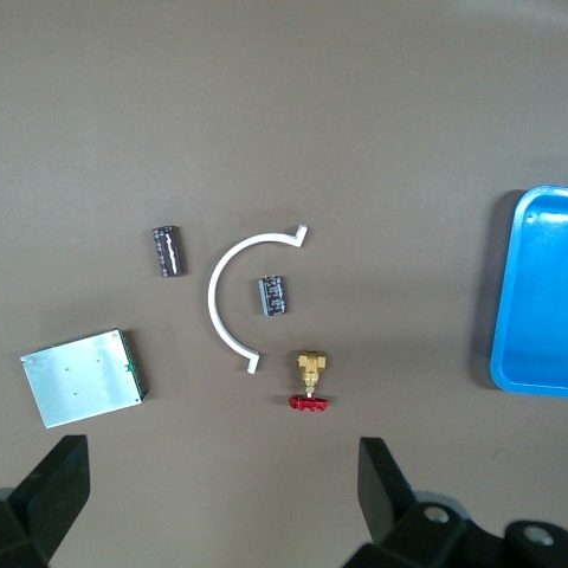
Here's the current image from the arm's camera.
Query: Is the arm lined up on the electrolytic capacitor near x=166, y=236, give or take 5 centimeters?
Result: no
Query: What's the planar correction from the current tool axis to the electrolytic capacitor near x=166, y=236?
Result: 9.7 centimeters to the left, 9.2 centimeters up
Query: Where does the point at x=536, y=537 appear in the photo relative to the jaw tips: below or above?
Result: below
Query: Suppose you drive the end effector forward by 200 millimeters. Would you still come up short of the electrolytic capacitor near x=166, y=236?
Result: yes
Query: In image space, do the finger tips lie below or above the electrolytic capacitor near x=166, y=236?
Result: below
